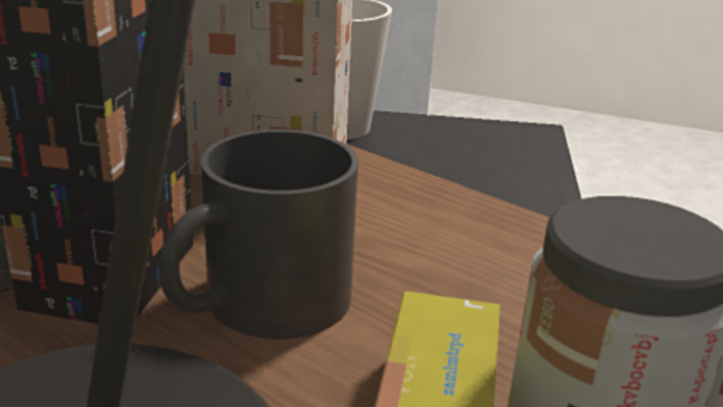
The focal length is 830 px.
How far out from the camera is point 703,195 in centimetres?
253.0

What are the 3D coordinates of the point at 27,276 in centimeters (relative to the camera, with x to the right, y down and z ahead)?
(-17.1, 3.7, 41.1)

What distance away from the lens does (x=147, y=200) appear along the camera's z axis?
0.24 metres

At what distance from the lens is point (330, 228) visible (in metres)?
0.40

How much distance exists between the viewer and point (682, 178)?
2632 mm

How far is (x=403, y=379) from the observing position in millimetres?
334

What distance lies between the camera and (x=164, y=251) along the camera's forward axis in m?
0.37

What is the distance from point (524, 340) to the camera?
332mm

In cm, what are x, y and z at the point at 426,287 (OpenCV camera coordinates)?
(3.6, 4.7, 46.5)

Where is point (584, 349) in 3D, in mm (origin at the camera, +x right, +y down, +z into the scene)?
(80, 53, 303)

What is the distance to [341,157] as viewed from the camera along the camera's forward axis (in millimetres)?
432

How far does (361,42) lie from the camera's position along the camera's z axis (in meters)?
0.61
